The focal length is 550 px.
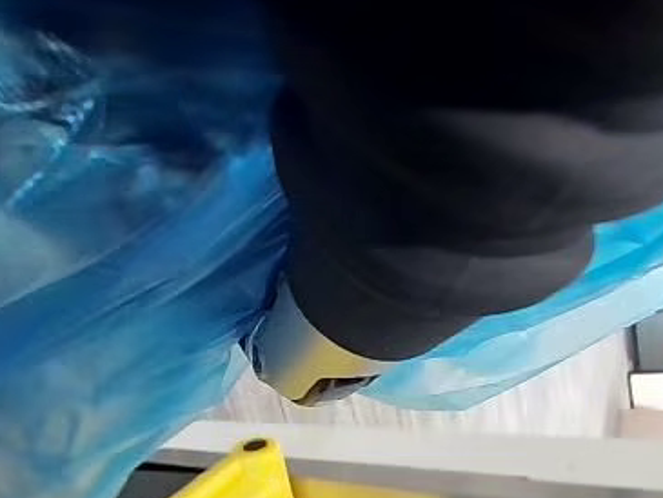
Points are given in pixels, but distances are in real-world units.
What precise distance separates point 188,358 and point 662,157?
0.103 meters

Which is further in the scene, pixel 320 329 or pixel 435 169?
pixel 320 329

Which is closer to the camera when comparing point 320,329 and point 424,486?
point 320,329

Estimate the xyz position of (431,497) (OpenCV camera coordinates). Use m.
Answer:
(0.065, 0.163, 0.353)

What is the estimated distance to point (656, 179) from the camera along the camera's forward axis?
0.069m

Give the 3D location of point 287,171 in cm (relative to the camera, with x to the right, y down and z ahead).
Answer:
(-0.7, -1.2, 8.6)

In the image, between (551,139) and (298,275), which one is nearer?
(551,139)

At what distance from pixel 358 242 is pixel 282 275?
3.1 cm

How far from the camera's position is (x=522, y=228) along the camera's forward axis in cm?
7.3

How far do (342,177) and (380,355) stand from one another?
4.2cm

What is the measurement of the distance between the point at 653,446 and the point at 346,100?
1.281 feet

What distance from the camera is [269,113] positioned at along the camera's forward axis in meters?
0.093

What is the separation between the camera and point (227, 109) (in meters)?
0.108

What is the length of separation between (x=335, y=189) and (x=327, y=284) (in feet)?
0.067

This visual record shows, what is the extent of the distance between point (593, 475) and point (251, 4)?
0.341 m

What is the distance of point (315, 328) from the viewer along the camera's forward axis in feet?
0.344

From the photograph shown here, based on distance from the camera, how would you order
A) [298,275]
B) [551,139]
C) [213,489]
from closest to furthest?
[551,139] → [298,275] → [213,489]

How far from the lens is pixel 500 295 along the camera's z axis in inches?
3.27

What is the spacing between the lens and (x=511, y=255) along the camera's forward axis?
78mm

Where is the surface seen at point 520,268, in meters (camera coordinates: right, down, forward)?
(0.027, 0.003, 0.080)

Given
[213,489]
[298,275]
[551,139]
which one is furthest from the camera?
[213,489]

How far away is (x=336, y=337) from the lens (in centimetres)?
10.2

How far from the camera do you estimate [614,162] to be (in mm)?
67
